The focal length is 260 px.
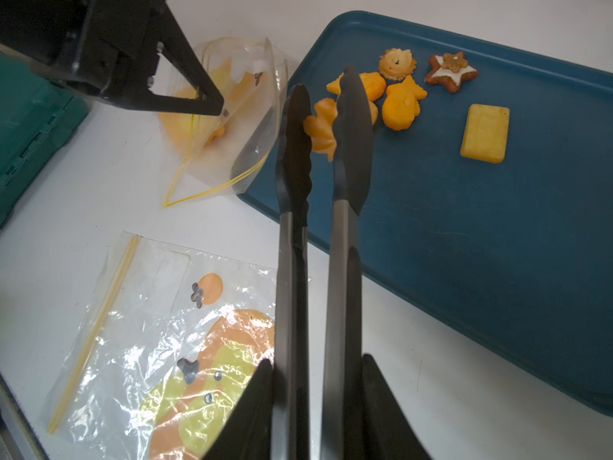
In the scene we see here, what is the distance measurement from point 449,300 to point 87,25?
0.974ft

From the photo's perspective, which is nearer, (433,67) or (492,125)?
(492,125)

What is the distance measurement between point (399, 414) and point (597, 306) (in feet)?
0.768

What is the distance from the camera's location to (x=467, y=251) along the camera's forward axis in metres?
0.222

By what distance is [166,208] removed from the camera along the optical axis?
29.7 centimetres

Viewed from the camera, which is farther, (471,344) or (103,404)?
(103,404)

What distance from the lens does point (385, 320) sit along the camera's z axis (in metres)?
0.221

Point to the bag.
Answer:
(240, 99)

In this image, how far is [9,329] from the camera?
11.42 inches

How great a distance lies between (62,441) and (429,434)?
1.054ft

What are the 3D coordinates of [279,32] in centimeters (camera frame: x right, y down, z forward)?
(-3.8, -25.5, 35.1)

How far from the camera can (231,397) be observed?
224 mm

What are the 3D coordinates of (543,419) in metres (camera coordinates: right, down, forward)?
(0.171, 0.128, 0.184)

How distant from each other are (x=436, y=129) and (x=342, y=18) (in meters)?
0.192

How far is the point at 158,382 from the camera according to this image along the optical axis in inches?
9.43

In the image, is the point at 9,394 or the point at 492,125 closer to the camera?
the point at 492,125

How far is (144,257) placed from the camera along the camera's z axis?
0.283 metres

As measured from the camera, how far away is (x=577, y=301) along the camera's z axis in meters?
0.196

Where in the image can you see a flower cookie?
(320, 131)
